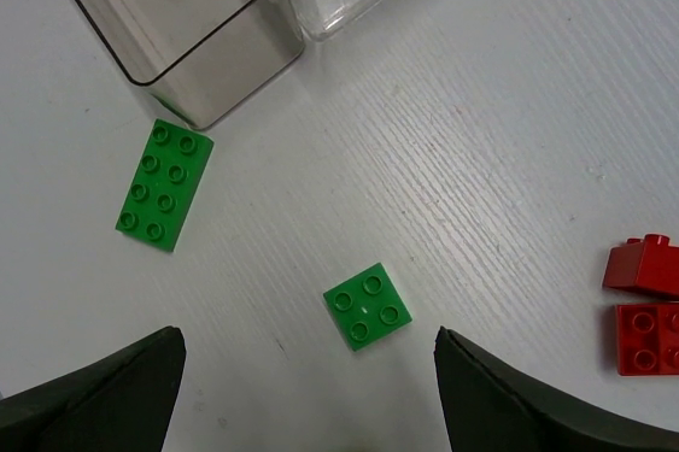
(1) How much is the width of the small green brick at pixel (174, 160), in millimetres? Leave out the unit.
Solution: 32
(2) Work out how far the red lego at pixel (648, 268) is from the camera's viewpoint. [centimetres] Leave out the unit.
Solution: 19.4
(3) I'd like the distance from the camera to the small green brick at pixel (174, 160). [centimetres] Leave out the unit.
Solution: 24.7
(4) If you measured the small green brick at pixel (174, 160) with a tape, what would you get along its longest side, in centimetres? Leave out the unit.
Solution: 6.3
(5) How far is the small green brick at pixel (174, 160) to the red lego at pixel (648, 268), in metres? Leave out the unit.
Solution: 0.228
